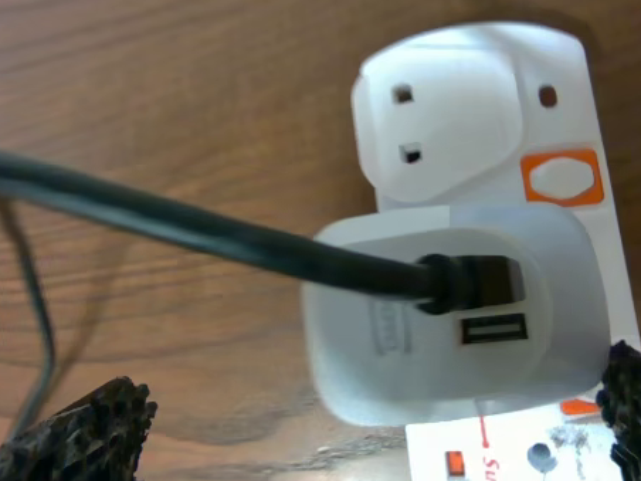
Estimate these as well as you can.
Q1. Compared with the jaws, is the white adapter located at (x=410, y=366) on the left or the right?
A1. For the white adapter located at (x=410, y=366), it's right.

